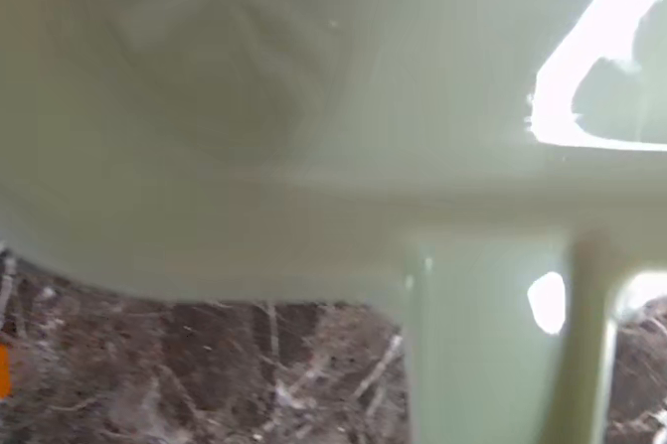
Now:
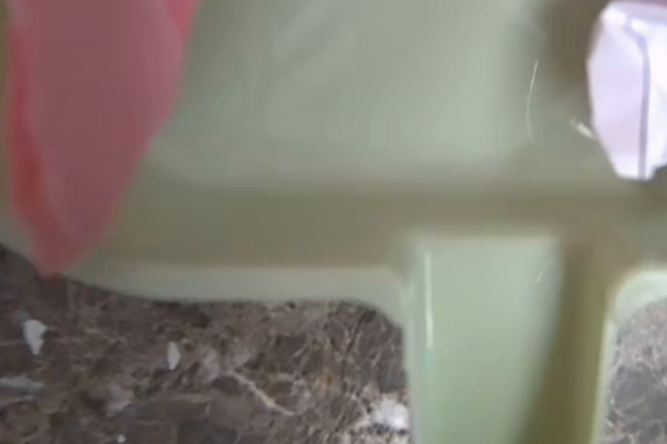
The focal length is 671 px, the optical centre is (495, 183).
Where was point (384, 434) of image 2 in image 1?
out of view
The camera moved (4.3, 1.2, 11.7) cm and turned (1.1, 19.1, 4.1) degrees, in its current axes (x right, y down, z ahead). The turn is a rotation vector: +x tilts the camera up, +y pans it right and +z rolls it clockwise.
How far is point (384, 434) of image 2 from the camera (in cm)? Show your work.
In image 1: out of view, so can't triangulate
Depth ~ 17.7 cm
